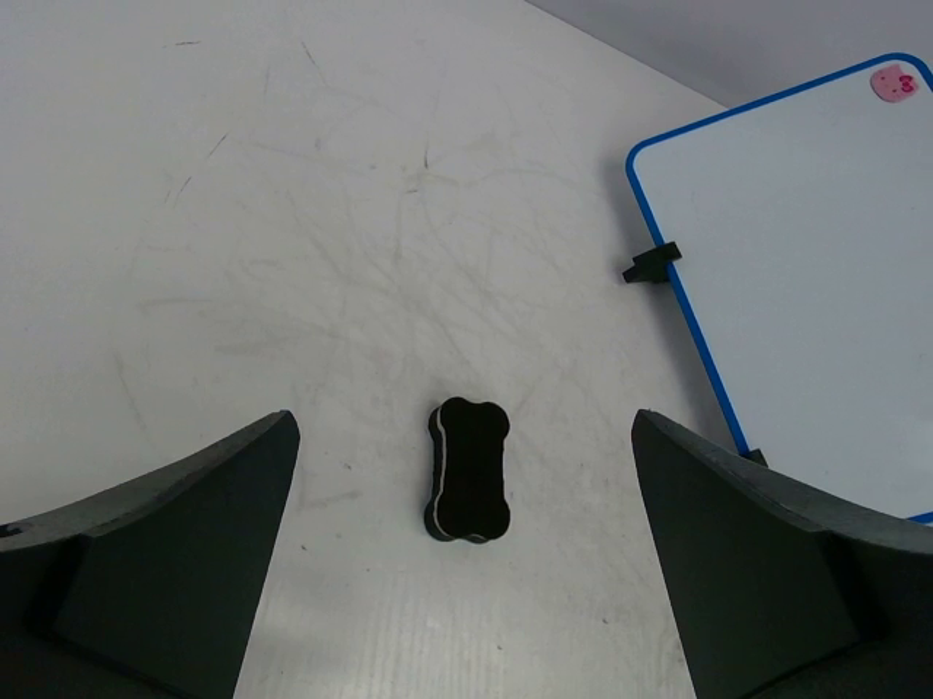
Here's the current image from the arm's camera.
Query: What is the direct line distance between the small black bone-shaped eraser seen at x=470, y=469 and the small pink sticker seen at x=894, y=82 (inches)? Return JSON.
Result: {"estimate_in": 15.5}
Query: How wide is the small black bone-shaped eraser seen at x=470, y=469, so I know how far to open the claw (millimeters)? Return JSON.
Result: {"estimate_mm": 35}
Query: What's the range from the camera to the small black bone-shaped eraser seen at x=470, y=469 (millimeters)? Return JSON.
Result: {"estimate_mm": 287}
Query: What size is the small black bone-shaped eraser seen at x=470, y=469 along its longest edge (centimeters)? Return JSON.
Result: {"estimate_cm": 7.1}
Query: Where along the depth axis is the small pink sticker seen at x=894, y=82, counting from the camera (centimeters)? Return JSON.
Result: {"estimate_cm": 38.8}
